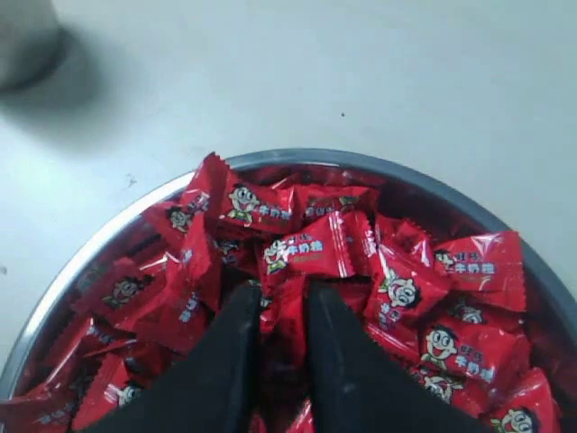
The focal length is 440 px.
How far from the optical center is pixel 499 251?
0.173 meters

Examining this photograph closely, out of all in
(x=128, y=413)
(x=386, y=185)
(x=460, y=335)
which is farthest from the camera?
(x=386, y=185)

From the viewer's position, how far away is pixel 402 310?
0.572ft

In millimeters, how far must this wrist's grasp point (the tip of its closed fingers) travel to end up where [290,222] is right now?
72

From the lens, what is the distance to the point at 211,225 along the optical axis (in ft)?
0.611

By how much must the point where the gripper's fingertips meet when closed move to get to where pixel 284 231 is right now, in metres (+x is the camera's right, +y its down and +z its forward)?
(-0.001, -0.018, 0.067)

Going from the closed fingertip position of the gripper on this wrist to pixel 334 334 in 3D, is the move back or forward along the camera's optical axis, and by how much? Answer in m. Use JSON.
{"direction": "back", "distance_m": 0.031}

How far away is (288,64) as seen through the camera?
0.870 ft

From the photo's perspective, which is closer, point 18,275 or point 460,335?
point 460,335

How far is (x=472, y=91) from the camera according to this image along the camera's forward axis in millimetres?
246

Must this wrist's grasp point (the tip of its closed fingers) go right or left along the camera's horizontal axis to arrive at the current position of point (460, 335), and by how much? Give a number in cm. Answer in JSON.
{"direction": "right", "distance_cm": 6.7}

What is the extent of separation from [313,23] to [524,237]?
6.73 inches

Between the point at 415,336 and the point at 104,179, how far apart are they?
0.179 meters

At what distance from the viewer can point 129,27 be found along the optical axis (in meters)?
0.287

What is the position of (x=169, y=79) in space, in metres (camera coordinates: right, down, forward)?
(-0.071, -0.071, 0.269)

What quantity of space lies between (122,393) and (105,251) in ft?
0.192

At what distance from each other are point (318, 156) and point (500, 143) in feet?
0.338

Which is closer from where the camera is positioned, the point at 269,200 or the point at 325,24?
the point at 269,200

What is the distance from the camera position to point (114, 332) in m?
0.191

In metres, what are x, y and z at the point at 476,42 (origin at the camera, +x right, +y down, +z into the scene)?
(0.109, -0.089, 0.258)

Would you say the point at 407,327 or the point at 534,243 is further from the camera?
the point at 534,243

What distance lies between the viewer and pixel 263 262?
18.8cm

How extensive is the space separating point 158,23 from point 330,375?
0.267 meters

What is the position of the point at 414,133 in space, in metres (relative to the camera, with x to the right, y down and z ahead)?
(0.069, -0.035, 0.241)

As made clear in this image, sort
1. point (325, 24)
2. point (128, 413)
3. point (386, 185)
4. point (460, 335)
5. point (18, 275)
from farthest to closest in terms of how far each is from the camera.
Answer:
point (325, 24) → point (18, 275) → point (386, 185) → point (460, 335) → point (128, 413)

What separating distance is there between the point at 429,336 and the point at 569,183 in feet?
0.373

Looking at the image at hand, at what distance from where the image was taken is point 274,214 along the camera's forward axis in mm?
185
